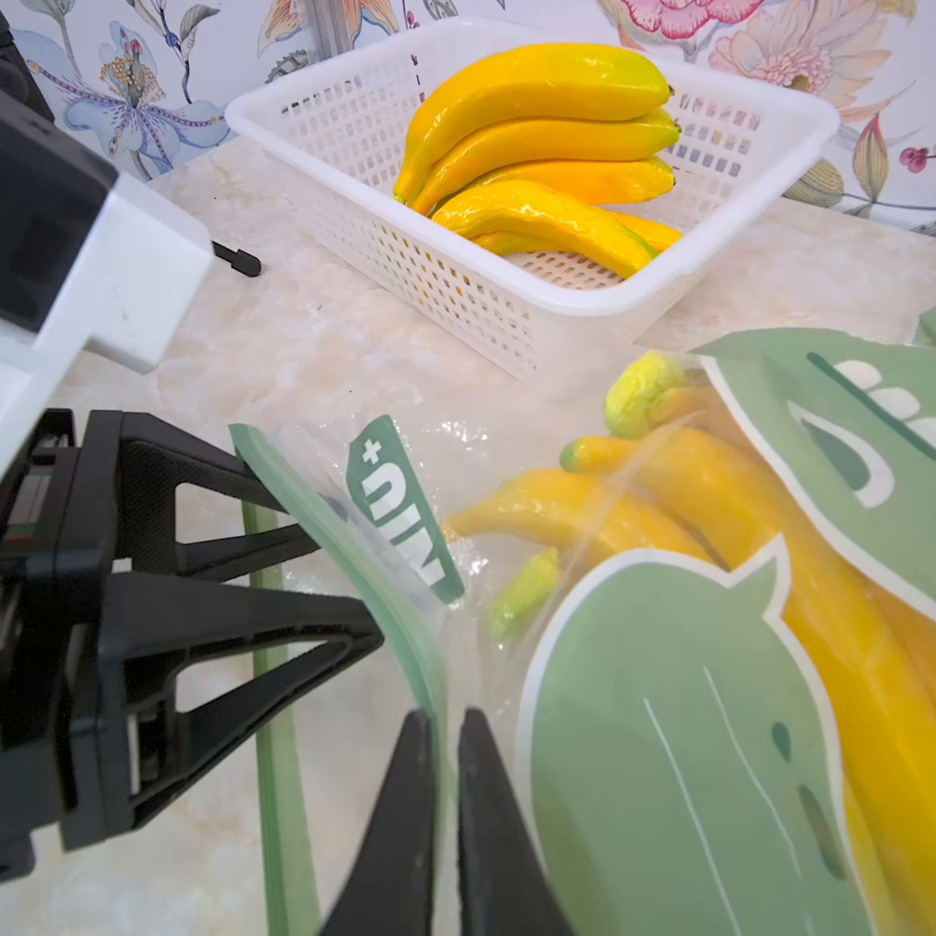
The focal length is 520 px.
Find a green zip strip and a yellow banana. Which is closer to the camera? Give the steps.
Green zip strip: at (292, 898), depth ~ 19.7 cm
Yellow banana: at (588, 83), depth ~ 32.4 cm
Compare the depths: 19.7 < 32.4
Closer: green zip strip
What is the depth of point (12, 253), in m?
0.094
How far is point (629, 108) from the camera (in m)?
0.321
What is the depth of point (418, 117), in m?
0.376
